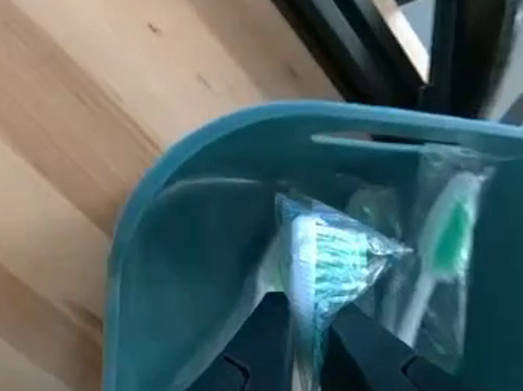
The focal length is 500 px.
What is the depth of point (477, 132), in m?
0.121
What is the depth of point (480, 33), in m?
0.166
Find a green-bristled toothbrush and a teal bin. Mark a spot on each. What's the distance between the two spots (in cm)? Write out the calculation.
Green-bristled toothbrush: at (447, 228), depth ~ 14.2 cm
Teal bin: at (196, 221), depth ~ 16.8 cm
Difference across the image ~ 7.4 cm
Depth difference = 16.8 - 14.2 = 2.6 cm
Distance = sqrt(difference across the image**2 + depth difference**2) = sqrt(7.4**2 + 2.6**2) = 7.8 cm
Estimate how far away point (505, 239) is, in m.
0.158
